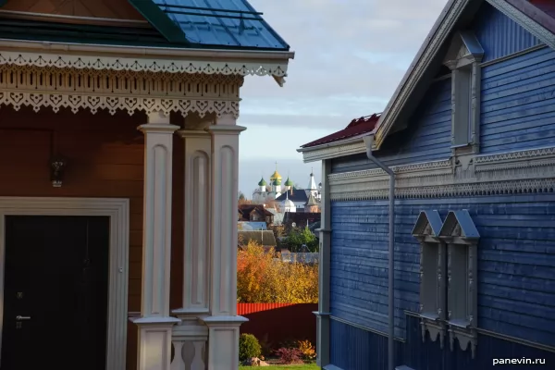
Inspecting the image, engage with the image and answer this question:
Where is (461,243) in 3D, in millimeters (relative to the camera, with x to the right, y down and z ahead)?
(2613, 836, 12656)

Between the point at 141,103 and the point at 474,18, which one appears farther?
the point at 474,18

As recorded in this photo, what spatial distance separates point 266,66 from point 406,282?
7.53 m

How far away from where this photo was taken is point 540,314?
35.6 ft

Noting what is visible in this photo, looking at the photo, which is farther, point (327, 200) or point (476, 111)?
point (327, 200)

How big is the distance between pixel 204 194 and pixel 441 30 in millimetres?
5559

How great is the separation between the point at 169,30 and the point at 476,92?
5733mm

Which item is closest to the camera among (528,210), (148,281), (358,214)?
(148,281)

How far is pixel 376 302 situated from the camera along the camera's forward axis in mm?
16062

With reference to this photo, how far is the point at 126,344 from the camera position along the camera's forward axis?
378 inches

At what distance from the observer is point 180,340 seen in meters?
8.59

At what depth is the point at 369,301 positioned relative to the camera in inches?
647

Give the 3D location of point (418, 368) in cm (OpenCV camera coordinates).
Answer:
(228, 297, 1438)

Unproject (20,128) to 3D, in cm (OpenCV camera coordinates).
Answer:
(-276, -61, 955)

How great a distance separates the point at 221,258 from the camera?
833 cm

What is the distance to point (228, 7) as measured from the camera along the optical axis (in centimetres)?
923

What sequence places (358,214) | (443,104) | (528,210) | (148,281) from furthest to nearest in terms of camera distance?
(358,214)
(443,104)
(528,210)
(148,281)

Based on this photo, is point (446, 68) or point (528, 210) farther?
point (446, 68)

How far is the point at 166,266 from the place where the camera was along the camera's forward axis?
816 centimetres

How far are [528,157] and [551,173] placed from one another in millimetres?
563

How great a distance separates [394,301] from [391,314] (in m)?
0.32

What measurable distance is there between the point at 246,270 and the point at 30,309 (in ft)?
80.9

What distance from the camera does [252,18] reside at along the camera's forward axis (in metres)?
8.73
